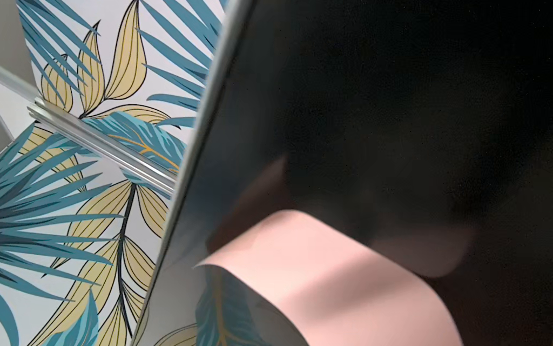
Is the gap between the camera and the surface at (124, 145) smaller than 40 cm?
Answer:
no
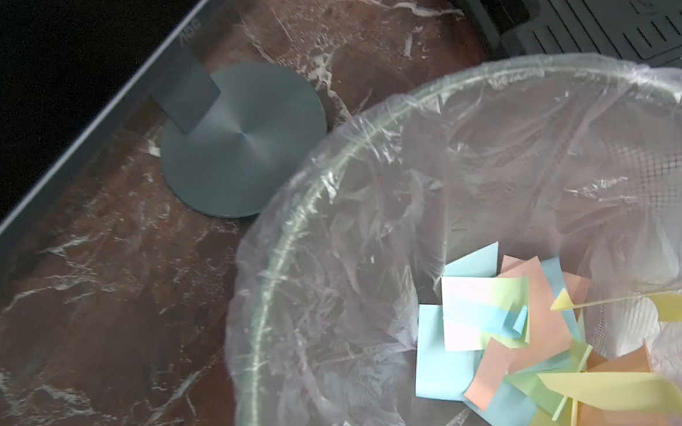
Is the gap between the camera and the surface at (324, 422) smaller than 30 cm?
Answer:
yes
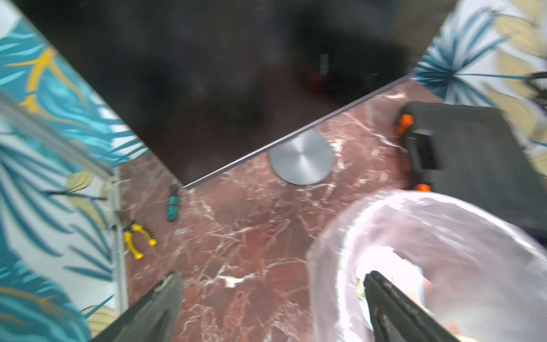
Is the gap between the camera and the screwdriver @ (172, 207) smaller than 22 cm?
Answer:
no
